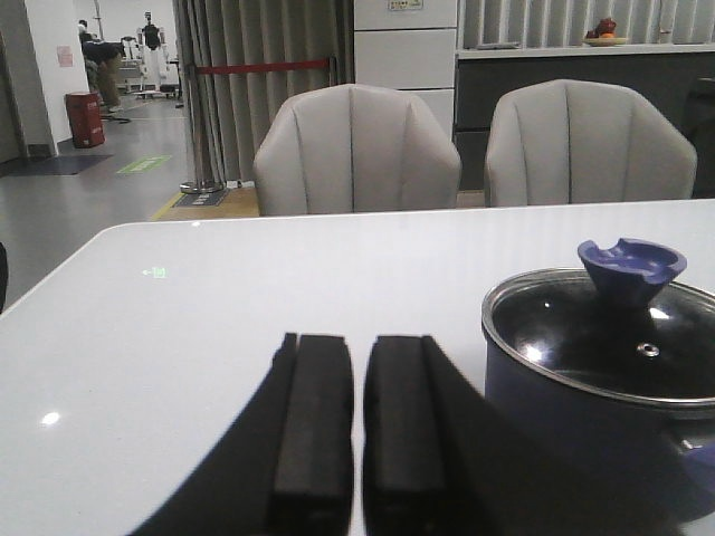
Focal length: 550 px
> How far away from the viewer does the pot at column 603, row 414 sit?
Options: 287 millimeters | 173 millimeters
287 millimeters
> How far does point column 634, row 108 sit from the pot at column 603, row 414?
Options: 1847 millimeters | 2838 millimeters | 1202 millimeters
1202 millimeters
> Need the closer of point column 240, row 417 and point column 135, row 274 to the camera.
Options: point column 135, row 274 | point column 240, row 417
point column 240, row 417
> Camera-to-point column 675, row 462 range?
Options: 552 millimeters | 283 millimeters
283 millimeters
